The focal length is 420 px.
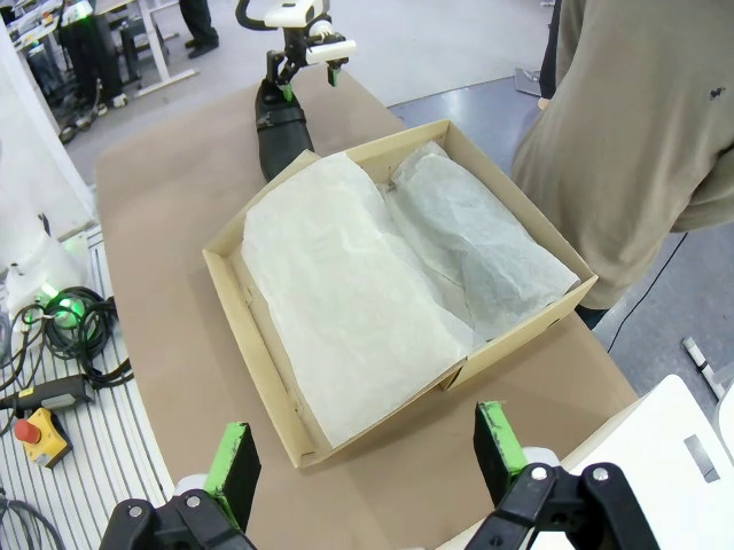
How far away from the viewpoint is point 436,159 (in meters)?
0.573

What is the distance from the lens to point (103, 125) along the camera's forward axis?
2223 mm

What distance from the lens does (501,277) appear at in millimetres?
480

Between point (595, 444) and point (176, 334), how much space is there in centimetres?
54.6

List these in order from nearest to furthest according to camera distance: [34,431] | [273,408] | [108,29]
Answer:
[273,408]
[34,431]
[108,29]

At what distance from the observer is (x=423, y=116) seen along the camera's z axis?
7.459 ft

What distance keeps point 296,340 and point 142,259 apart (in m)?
0.312

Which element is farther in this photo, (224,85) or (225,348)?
(224,85)

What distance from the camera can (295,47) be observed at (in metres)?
0.584

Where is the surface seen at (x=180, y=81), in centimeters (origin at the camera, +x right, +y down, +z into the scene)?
(-129.2, -139.3, 244.2)

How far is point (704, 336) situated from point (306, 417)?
1.850m

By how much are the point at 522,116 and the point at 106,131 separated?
8.713ft

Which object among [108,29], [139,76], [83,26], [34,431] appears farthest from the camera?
[139,76]

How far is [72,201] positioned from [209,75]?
1.404 metres

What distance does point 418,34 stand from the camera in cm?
287.3

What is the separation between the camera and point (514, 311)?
1.566 feet

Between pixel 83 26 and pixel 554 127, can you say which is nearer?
pixel 554 127

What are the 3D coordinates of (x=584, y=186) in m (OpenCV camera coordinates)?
(0.297, -0.134, 0.509)

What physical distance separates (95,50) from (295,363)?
2630 mm

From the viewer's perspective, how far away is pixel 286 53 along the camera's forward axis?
61.3cm

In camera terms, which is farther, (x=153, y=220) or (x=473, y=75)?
(x=473, y=75)

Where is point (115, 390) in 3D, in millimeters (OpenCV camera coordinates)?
(-447, 188, 627)

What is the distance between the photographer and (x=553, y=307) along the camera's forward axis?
43.7 centimetres
